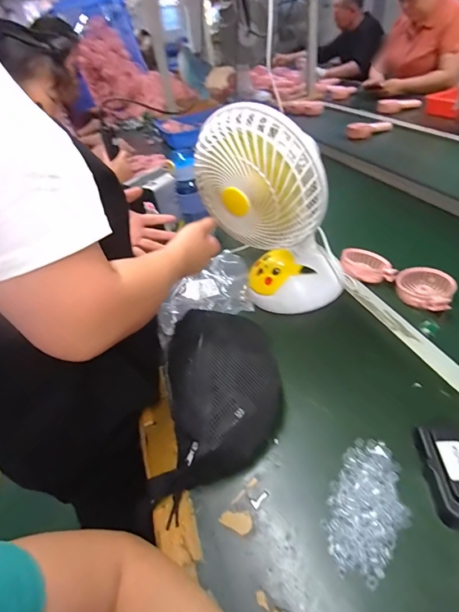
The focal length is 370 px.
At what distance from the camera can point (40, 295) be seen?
0.961 feet

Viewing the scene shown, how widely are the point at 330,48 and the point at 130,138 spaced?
1.460 metres

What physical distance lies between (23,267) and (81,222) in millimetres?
59

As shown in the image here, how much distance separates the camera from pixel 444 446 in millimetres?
396

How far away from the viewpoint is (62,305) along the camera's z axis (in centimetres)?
30.5

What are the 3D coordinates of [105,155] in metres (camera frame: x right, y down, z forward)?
(-0.328, -0.399, 0.968)

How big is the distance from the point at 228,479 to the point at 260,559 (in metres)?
0.090

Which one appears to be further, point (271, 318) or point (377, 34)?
point (377, 34)

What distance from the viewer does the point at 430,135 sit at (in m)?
1.294

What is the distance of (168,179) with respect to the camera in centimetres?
86.2

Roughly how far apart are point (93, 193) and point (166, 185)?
542 millimetres

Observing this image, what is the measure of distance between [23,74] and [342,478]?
1.054 metres

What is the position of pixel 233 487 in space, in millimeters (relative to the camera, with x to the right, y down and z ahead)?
(4, 209, 427)

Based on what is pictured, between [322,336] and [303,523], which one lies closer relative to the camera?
[303,523]

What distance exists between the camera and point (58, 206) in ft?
0.955

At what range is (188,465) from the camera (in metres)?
0.425

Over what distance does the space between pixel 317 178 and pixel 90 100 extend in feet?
8.171

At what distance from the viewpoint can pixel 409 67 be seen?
173.2cm

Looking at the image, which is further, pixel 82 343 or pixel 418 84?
pixel 418 84

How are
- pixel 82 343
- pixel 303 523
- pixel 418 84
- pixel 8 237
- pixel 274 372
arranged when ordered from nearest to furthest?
pixel 8 237 < pixel 82 343 < pixel 303 523 < pixel 274 372 < pixel 418 84

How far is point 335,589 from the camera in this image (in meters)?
0.340

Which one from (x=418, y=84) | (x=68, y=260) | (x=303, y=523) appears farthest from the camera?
(x=418, y=84)

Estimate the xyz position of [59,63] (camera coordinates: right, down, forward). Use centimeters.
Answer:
(-41.9, -59.8, 89.4)
